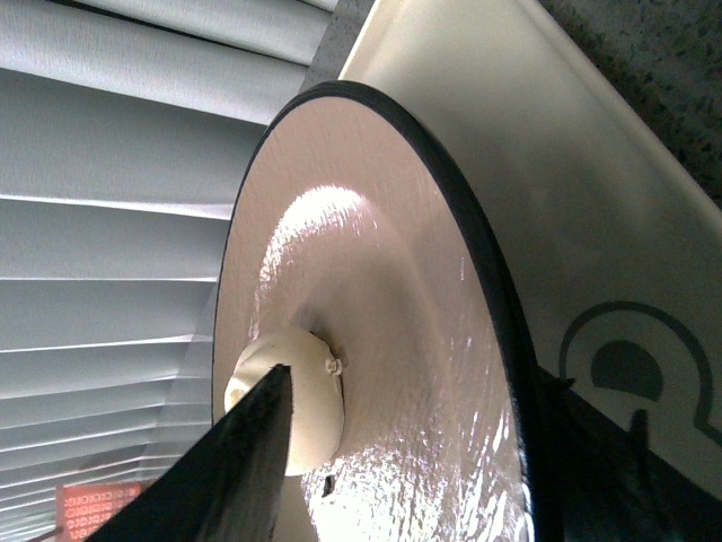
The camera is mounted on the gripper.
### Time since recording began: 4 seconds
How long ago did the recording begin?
4 seconds ago

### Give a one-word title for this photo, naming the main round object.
Lid

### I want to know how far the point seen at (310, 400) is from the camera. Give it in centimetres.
15.4 centimeters

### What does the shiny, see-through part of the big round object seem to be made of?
It seems to be made of clear glass or plastic.

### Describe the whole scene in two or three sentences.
A shiny round lid with a black rim and a cream knob is seen close up, with dark gripper fingers at the bottom of the view. Behind it are a pale board with a dark curved marking and a speckled dark surface. Grey ridged slats fill the left side, and part of something red shows in the lower left corner.

